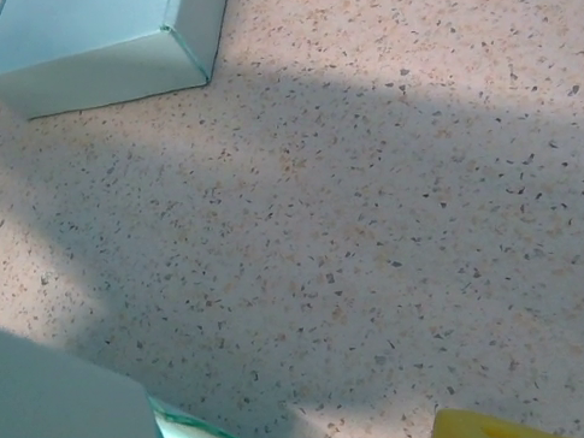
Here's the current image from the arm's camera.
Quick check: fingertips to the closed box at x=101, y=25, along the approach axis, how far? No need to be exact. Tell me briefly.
To be level with the closed box at x=101, y=25, the gripper must still advance 8 inches.
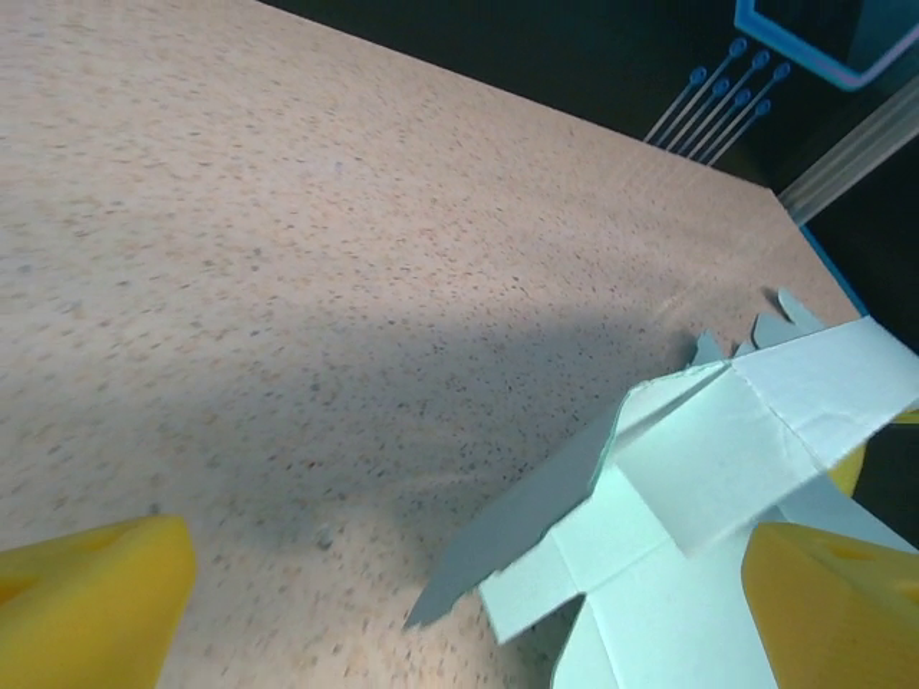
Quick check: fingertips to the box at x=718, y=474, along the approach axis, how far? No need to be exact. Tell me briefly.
To be level with the box at x=718, y=474, the gripper must still advance 2 inches.
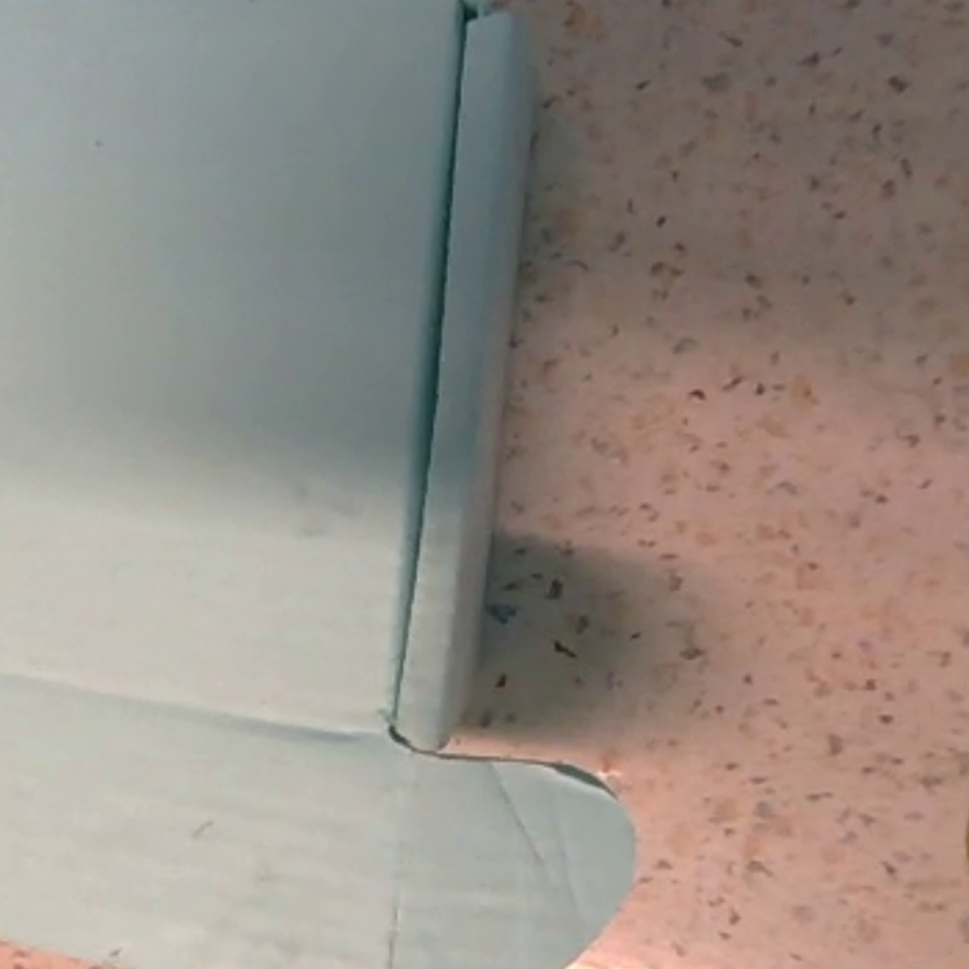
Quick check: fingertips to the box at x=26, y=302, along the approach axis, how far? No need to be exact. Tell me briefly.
To be level with the box at x=26, y=302, the gripper must still advance 3 inches.
